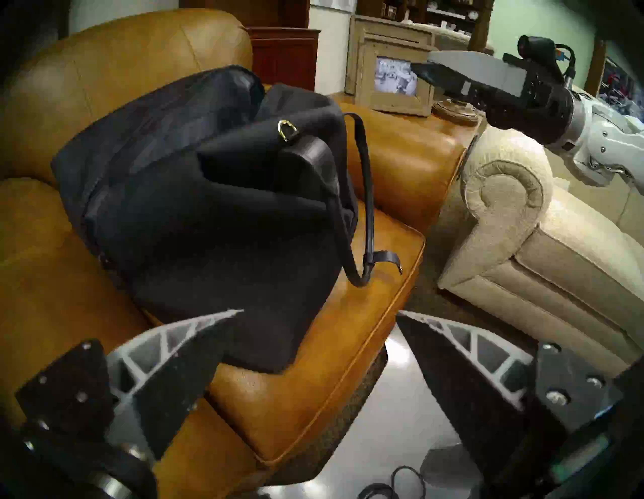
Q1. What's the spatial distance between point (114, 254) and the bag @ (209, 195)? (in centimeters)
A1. 9

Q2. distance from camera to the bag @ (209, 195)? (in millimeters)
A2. 165

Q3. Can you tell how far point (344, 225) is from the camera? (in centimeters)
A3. 24

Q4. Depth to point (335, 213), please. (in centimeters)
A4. 23

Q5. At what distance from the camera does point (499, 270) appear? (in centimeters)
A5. 77

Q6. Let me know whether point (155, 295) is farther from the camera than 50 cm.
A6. No.

